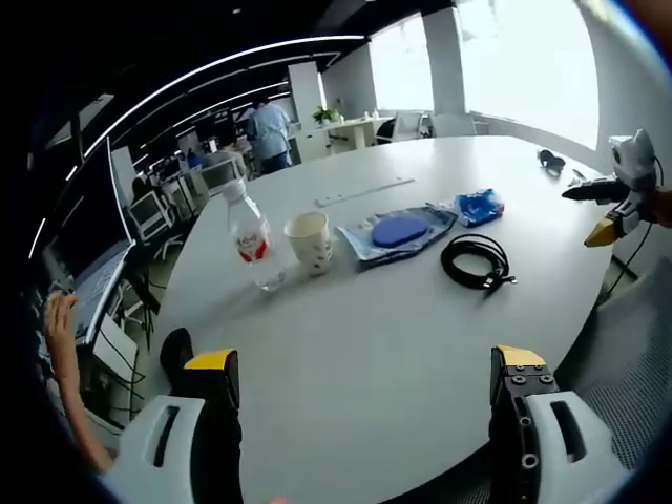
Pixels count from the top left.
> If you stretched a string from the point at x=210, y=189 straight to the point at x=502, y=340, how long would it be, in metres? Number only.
2.717
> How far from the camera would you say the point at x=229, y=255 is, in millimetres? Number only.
443
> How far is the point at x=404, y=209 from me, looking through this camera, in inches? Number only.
19.0
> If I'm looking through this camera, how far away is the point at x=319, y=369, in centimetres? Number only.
22.6
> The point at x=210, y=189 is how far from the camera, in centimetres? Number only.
202.0
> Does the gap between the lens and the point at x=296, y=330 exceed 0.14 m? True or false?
true
